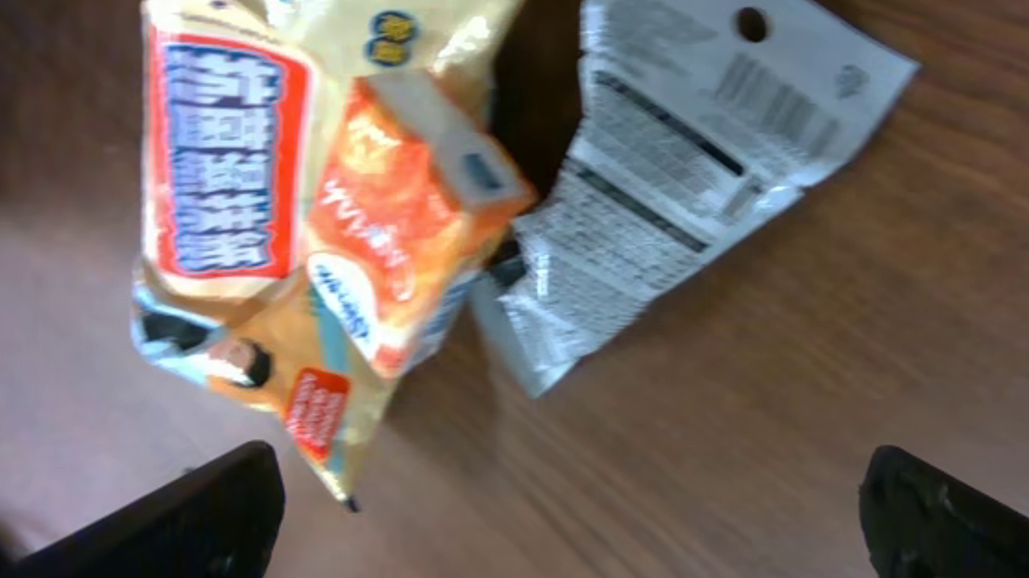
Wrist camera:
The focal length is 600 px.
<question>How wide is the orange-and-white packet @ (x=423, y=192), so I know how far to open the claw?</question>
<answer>roughly 50 millimeters</answer>
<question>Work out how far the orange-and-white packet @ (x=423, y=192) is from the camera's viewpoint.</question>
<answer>The depth is 142 millimeters.</answer>
